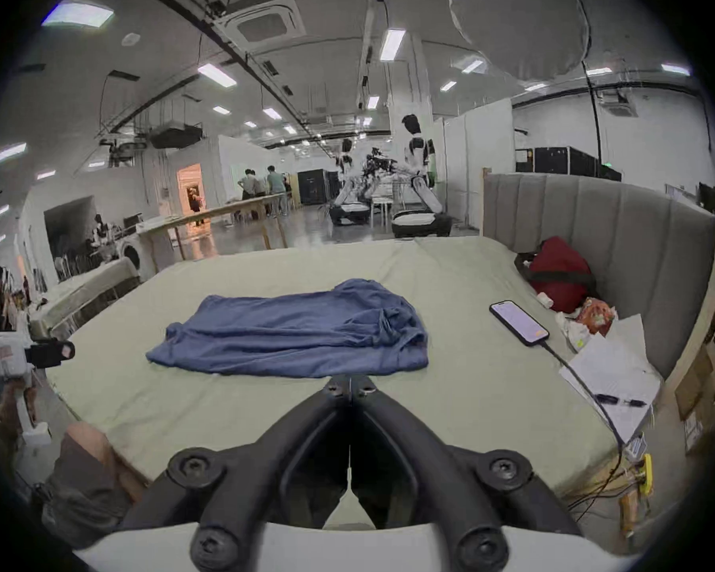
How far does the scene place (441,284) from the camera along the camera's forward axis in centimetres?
64.8

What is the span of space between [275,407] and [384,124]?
28.889 ft

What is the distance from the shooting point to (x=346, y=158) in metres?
3.396

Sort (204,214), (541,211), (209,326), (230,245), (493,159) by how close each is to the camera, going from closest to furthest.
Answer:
(209,326), (541,211), (204,214), (493,159), (230,245)

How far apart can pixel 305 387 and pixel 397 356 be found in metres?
0.168

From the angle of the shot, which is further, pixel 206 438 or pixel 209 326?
pixel 209 326

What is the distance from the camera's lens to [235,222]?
20.450ft

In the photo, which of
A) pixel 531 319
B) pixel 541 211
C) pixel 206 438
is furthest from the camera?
pixel 541 211

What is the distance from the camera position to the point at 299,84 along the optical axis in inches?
231.34

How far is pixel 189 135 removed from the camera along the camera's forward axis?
4448 mm

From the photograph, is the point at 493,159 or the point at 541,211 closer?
the point at 541,211

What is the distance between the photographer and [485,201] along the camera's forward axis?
1.002 metres

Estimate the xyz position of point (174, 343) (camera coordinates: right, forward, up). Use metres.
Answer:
(-0.462, 0.435, -0.150)

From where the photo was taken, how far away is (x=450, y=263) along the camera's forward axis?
0.787 meters

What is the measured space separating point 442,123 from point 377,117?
4.702m

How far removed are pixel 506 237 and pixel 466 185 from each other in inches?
103.72

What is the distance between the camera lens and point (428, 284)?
0.651 meters

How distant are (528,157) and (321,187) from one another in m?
6.426

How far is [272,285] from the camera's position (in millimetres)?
740

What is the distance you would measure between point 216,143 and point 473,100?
905.3 cm

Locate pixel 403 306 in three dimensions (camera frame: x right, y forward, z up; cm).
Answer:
(10.8, 52.2, -4.7)

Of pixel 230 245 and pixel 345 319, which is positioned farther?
pixel 230 245

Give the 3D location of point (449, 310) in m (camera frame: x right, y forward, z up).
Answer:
(0.225, 0.519, -0.061)
